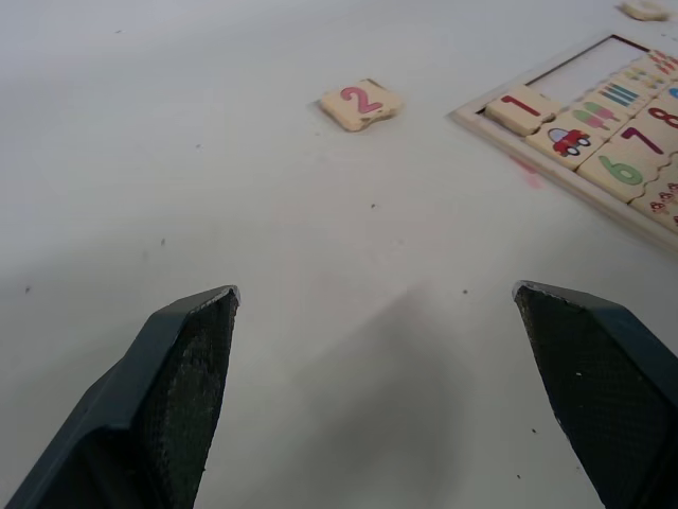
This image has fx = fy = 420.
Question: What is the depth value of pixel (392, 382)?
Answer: That's 4.8 in.

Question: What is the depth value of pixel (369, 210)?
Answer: That's 6.5 in.

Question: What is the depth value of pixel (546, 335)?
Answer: That's 3.5 in.

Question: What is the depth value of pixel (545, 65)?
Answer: That's 10.4 in.

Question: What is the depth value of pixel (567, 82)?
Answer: That's 10.0 in.

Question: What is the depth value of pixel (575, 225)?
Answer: That's 6.9 in.

